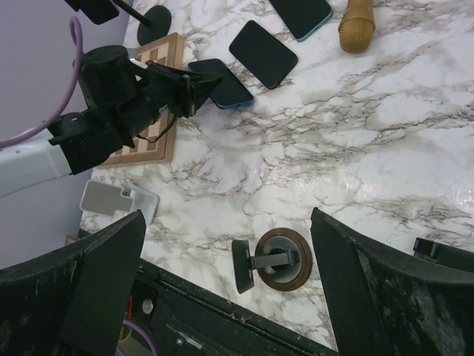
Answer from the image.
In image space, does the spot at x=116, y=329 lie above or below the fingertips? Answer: below
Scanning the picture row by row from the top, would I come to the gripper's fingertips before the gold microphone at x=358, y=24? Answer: no
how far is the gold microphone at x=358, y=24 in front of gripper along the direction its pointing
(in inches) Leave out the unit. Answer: 13.1
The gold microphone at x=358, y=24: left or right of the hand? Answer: right
